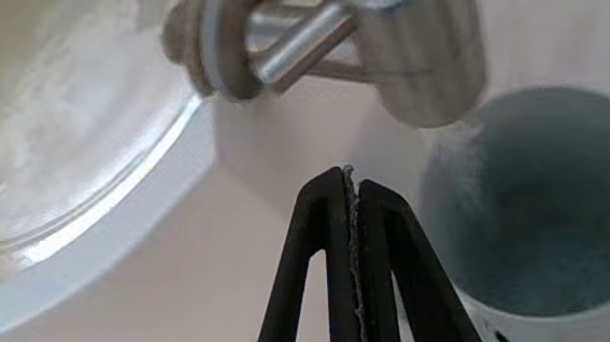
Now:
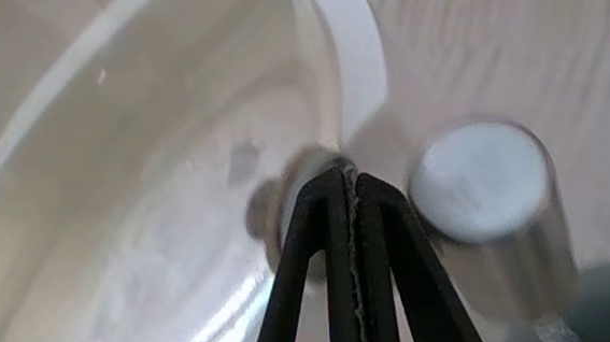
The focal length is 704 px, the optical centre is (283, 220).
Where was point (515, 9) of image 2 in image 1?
out of view
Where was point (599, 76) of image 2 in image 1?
out of view
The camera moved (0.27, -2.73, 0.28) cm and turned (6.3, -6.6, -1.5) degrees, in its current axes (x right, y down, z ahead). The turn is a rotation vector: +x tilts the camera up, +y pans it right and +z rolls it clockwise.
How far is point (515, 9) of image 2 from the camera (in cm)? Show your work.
Same point in image 1: out of view, so can't triangulate
Depth ≈ 47.1 cm
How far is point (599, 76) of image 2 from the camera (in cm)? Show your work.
Same point in image 1: out of view, so can't triangulate
Depth ≈ 41.7 cm
